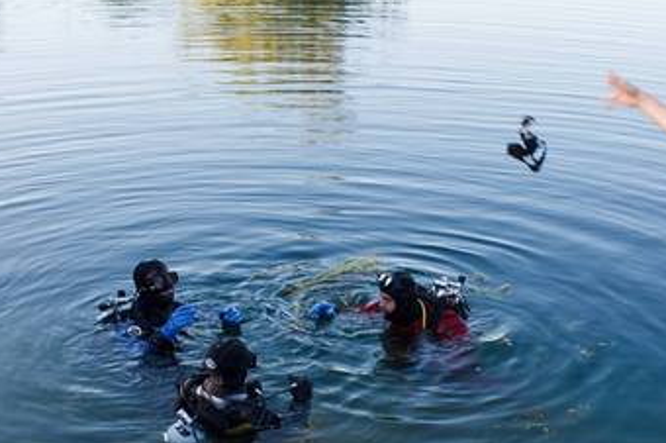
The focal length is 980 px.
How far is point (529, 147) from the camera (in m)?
6.828
